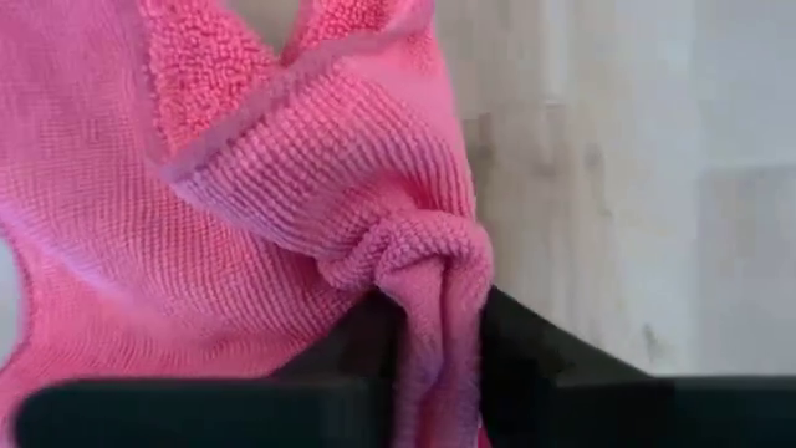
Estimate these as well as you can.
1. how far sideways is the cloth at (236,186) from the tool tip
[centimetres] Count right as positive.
-4.8
